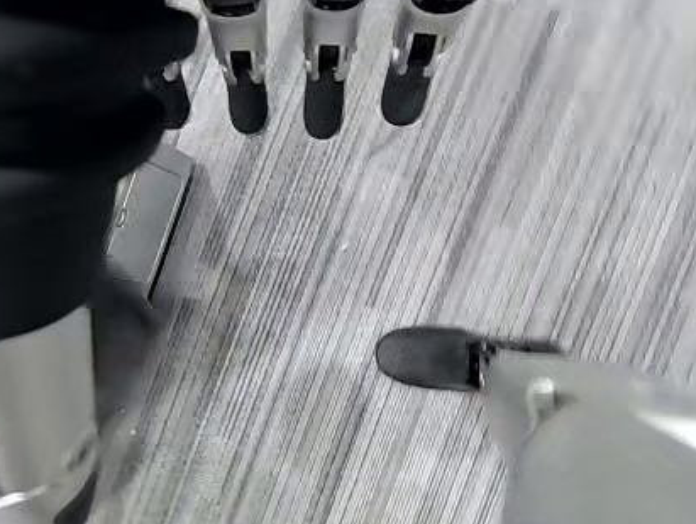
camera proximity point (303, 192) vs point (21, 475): Point (21, 475)
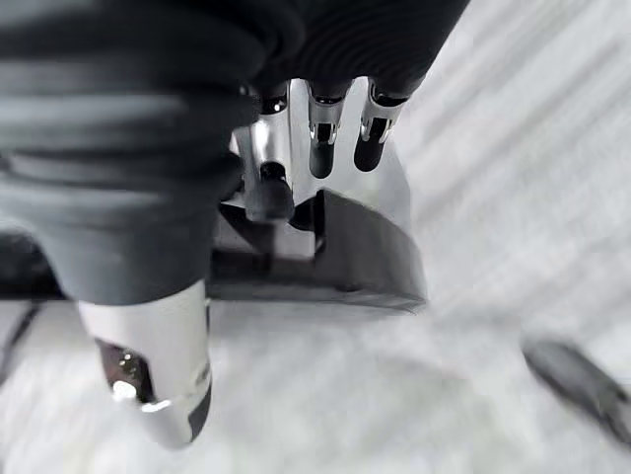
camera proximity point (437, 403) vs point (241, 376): Point (437, 403)
